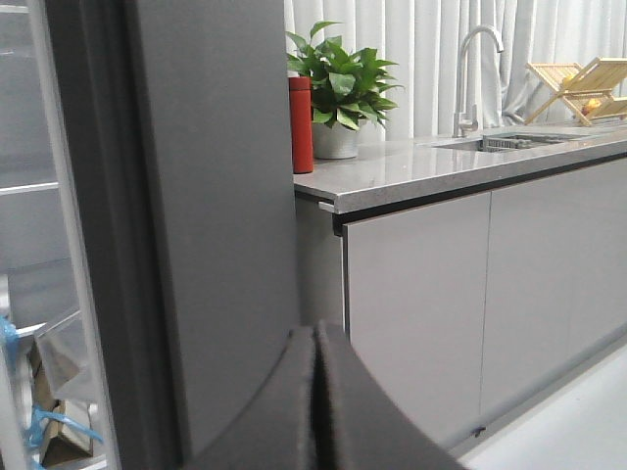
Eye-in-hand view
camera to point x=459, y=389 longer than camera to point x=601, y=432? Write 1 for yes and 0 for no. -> 0
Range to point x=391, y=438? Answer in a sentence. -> Its depth is about 7 centimeters.
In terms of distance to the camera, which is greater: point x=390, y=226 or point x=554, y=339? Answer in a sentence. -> Point x=554, y=339 sits farther back.
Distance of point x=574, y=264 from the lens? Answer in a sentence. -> The camera is 163 centimeters from point x=574, y=264.
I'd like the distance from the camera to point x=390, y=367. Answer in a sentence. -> It's 118 centimeters away.
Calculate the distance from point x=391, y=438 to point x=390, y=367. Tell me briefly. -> approx 117 centimeters
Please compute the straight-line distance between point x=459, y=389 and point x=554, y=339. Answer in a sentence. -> The distance is about 51 centimeters.
